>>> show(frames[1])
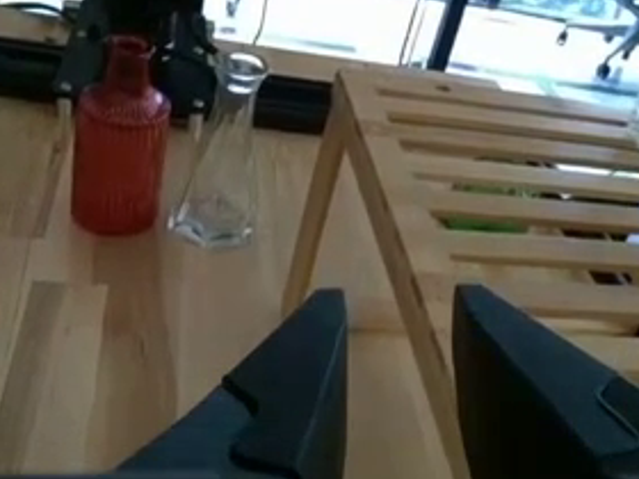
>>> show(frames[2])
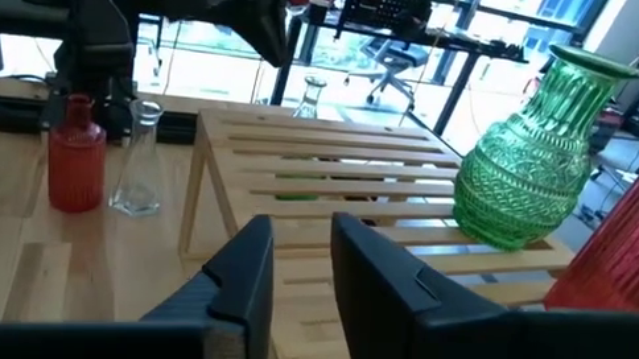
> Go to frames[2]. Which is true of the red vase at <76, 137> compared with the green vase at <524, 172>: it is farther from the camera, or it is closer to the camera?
farther
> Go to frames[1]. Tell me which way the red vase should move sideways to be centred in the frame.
right
